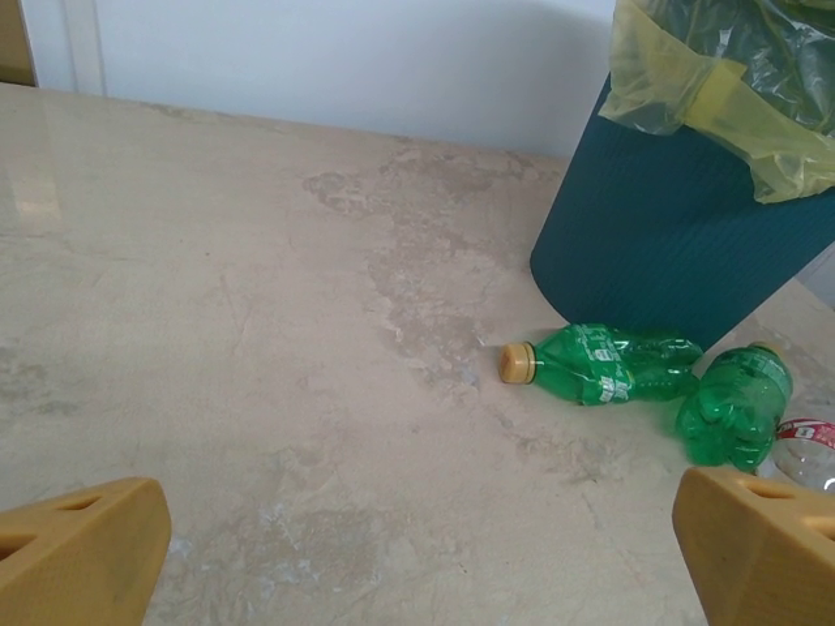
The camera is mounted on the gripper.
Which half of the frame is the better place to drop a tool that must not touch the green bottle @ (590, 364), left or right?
left
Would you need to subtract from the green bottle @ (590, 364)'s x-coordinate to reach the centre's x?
yes
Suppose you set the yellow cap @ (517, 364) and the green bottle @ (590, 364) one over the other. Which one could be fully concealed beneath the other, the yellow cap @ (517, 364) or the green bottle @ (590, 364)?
the yellow cap
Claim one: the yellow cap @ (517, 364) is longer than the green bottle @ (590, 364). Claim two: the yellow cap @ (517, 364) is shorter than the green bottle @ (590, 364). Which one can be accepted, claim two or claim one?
claim two
